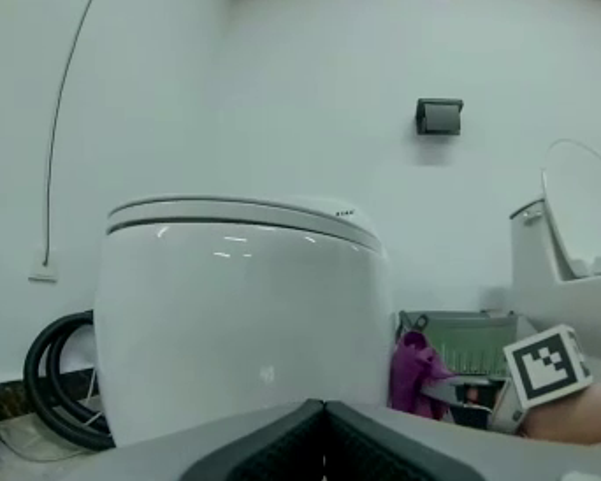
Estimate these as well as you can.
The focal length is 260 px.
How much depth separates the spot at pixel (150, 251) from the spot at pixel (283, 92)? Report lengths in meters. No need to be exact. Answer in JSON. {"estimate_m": 1.02}
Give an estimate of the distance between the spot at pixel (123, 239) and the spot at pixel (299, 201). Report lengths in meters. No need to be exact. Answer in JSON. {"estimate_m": 0.55}
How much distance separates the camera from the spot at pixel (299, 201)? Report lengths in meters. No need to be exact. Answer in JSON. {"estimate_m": 0.73}
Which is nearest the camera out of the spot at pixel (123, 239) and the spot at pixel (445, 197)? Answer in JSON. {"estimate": "spot at pixel (123, 239)"}
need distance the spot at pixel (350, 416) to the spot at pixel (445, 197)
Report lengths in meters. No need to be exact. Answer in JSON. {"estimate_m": 0.99}
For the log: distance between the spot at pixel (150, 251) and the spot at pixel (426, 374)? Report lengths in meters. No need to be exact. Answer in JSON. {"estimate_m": 0.33}
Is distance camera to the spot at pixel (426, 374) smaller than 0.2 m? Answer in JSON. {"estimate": false}
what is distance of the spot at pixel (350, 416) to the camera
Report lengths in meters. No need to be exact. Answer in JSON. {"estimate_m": 0.09}
